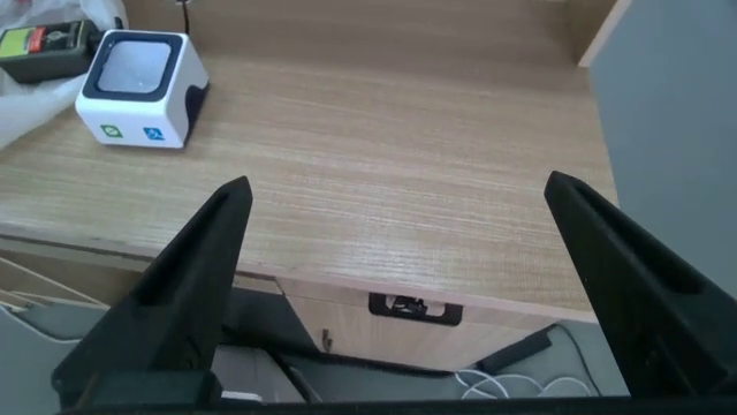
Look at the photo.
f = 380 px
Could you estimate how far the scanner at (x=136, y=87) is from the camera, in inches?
14.5 in
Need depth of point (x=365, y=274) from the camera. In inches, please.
13.5 in
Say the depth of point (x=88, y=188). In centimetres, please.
37.3 cm
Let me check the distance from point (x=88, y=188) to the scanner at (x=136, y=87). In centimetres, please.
11.4 cm
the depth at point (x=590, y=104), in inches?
17.8 in
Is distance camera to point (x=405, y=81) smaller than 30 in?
yes
